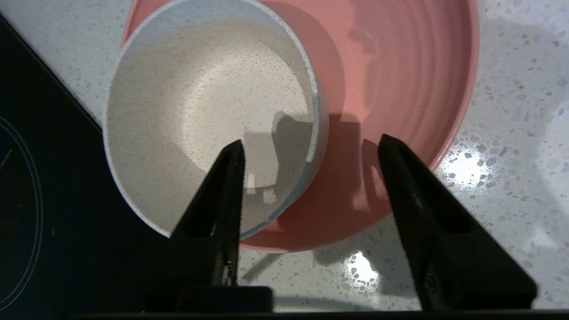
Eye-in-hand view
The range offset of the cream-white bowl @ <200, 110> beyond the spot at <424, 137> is 0.05 m.
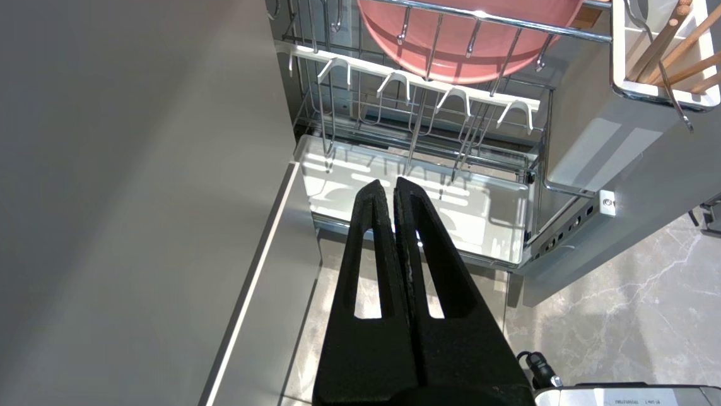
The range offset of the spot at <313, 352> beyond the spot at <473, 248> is 0.22 m.
